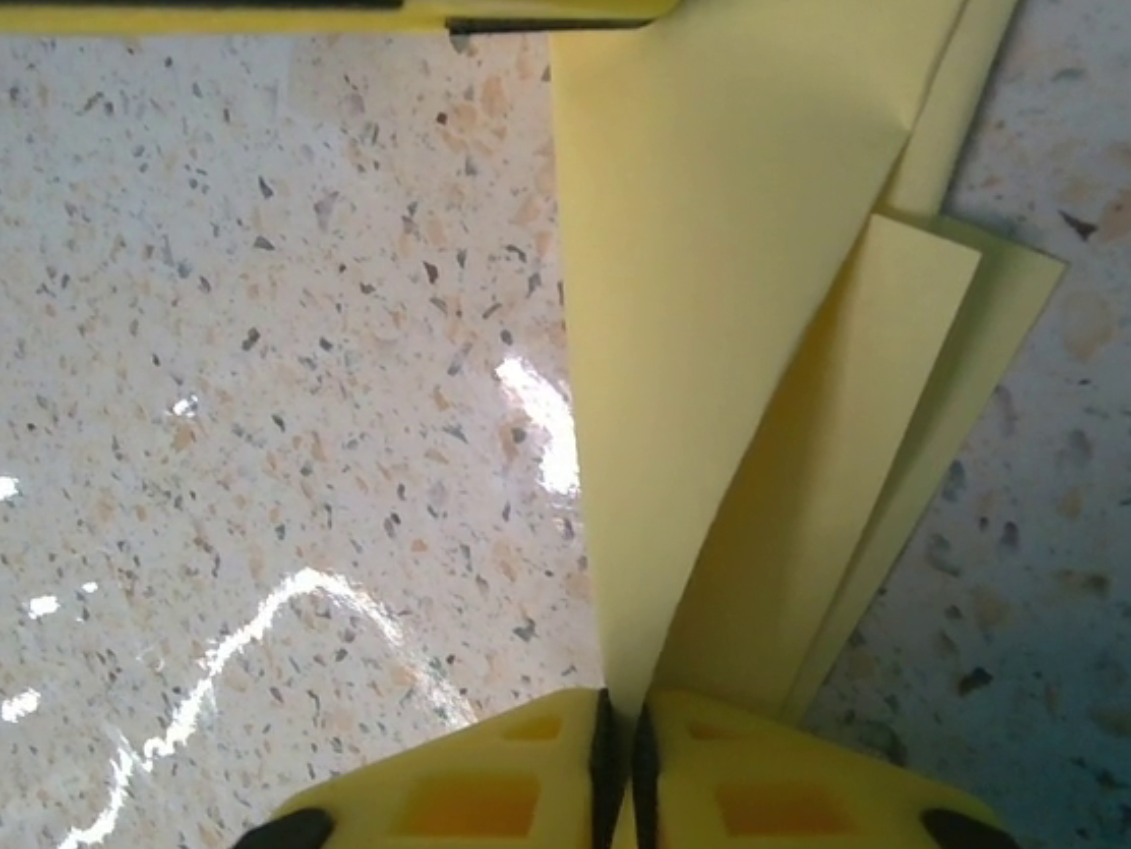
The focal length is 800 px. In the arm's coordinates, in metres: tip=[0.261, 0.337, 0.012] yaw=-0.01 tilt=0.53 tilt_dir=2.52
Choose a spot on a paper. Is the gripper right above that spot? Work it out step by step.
Paper: pixel (751, 343)
Where the gripper would land: (639, 709)
Gap right in the image ~ 0.016 m
Gap up in the image ~ 0.045 m
Image right, in the arm's axes = (cos(yaw), sin(yaw)) = (cos(-0.01), sin(-0.01)) = (1.000, -0.010)
Image up, in the arm's axes = (-sin(yaw), cos(yaw)) = (0.010, 1.000)
Move = gap right * image right + gap up * image up = 0.016 * (1.000, -0.010) + 0.045 * (0.010, 1.000) = (0.016, 0.045) m
Target = tip + move = (0.261, 0.337) + (0.016, 0.045) = (0.277, 0.382) m
Distance to move = sqrt(0.016**2 + 0.045**2) = 0.048 m
Lined up (within 0.02 m)? 0.048 >= 0.02, so no
